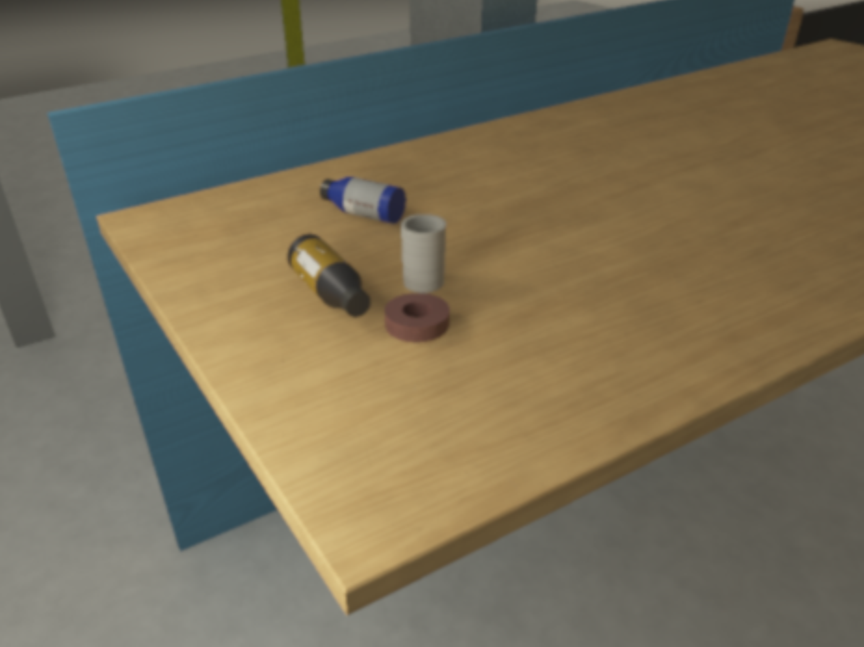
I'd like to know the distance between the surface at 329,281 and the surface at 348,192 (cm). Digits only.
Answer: 24.5
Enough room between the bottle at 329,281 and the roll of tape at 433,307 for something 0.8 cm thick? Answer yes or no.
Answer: yes
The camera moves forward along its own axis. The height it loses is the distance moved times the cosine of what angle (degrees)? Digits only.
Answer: 57
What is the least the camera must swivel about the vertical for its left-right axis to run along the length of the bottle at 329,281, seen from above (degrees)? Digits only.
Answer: 59
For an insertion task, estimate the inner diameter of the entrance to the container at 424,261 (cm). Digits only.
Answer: 4.3
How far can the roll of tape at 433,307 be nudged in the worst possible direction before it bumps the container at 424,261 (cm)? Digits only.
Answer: 3.2
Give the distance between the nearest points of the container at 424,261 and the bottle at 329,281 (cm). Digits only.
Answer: 5.7
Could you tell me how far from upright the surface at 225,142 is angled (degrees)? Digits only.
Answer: 0
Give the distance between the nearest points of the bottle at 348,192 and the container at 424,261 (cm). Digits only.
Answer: 12.4
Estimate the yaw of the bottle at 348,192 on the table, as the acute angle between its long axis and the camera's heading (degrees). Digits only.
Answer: 61
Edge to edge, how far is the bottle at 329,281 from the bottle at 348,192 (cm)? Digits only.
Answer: 12.2
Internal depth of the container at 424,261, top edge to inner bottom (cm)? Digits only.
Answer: 6.9
